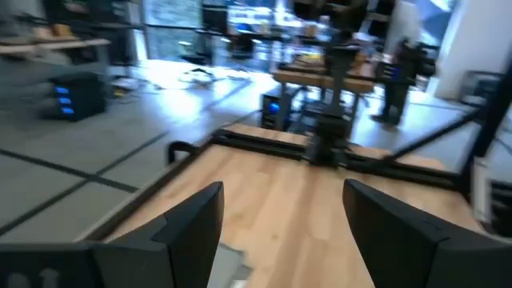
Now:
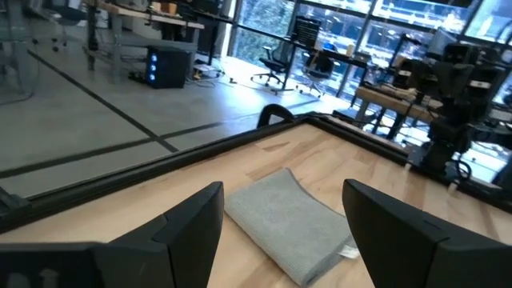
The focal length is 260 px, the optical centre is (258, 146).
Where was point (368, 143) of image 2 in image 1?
[269, 149]
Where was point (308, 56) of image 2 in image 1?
[227, 41]
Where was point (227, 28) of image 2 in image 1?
[136, 33]
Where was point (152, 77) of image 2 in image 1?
[67, 110]
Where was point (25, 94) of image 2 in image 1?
out of view
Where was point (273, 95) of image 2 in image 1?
[204, 90]
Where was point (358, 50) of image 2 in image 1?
[273, 25]
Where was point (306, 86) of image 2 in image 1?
[234, 70]
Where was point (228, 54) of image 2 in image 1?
[148, 58]
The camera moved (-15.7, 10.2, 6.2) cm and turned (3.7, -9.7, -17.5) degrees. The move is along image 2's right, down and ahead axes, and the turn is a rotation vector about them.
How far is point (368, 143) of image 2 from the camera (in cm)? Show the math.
Same point in image 1: (269, 149)
Lens distortion: small
Corrected for the turn = (269, 149) rotated by (-3.7, 9.7, 17.5) degrees = (309, 176)
Parallax in x = 309 − 368 = -59 px
Pixels from centre = 309 − 258 = 51 px
Depth = (focal length × move right − pixels from centre × move ahead) ÷ parallax = (260 × (-15.7) − 51 × 6.2) ÷ (-59) = (-4082 − 316.2) ÷ (-59) = -4398.2 ÷ (-59) = 74.5 cm
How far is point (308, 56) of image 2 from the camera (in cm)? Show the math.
Same point in image 1: (227, 41)
Lens distortion: small
Corrected for the turn = (227, 41) rotated by (-3.7, 9.7, 17.5) degrees = (301, 62)
Parallax in x = 301 − 308 = -7 px, too small to triangulate
Depth by eye ≈ 513.9 cm
